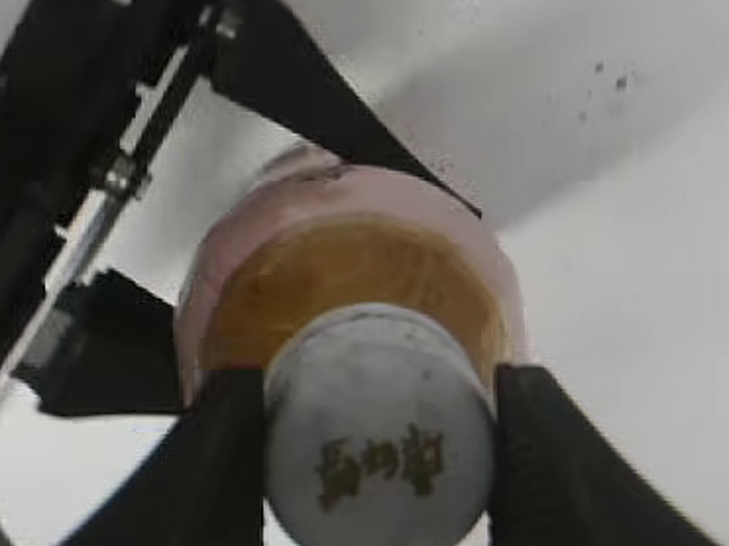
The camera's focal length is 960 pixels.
the point at column 718, row 460 minus the point at column 79, row 201 depth: 17 cm
the cap at column 378, row 462 / the point at column 651, row 107 distance: 25 cm
the point at column 79, row 201 ↔ the point at column 590, row 354 distance: 21 cm
the cap at column 378, row 462 vs the point at column 663, row 109 nearer camera: the cap at column 378, row 462
measured depth of the point at column 228, row 327: 15 cm
the point at column 651, row 107 range from camera: 33 cm
